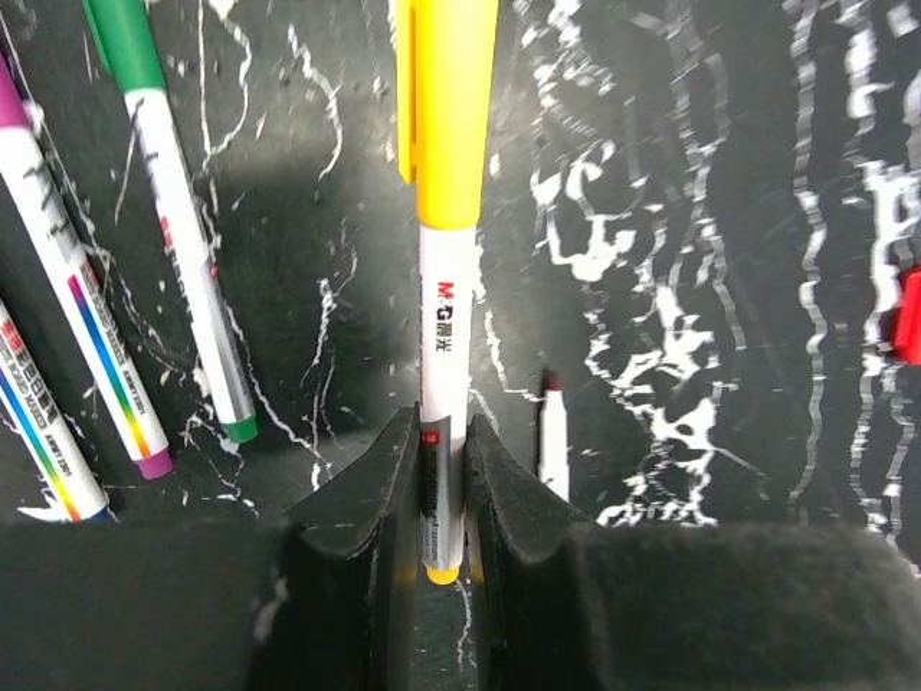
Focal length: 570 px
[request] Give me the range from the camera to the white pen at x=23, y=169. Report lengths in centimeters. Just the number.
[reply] 13.9
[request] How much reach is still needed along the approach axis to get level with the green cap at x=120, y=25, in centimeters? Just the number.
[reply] 6.6
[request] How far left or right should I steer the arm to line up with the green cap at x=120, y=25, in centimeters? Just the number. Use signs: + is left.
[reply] 7.9
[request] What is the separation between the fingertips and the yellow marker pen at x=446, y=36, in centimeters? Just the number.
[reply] 9.5
